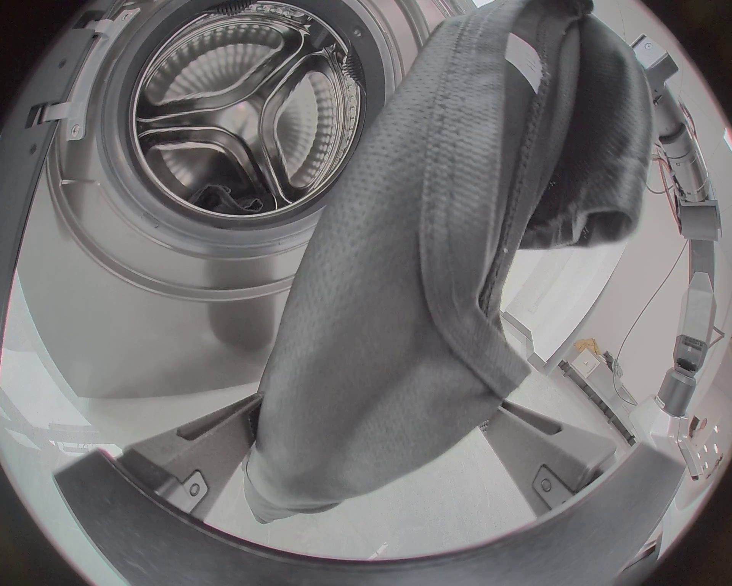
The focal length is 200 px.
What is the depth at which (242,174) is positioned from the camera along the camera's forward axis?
35.7 cm

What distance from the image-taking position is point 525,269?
184.3 cm

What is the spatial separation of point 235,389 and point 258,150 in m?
0.50

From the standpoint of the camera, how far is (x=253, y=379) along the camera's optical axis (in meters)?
0.34

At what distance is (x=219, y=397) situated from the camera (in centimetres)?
29.4

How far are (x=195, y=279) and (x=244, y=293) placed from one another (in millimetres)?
65

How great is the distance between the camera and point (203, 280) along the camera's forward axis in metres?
0.19

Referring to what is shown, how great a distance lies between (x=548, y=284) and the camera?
1758mm

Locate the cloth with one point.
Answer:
[427, 229]

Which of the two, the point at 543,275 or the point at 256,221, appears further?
the point at 543,275

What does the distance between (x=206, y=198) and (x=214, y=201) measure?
0.051 ft

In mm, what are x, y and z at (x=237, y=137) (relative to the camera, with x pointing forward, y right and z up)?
(298, -266, 320)

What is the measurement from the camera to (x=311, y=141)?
425mm

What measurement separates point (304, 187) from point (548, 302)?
264.8 centimetres

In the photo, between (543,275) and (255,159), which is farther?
(543,275)

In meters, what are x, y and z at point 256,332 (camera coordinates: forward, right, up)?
(0.280, -0.171, -0.062)

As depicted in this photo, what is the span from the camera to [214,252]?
7.24 inches

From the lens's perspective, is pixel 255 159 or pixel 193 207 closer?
pixel 193 207
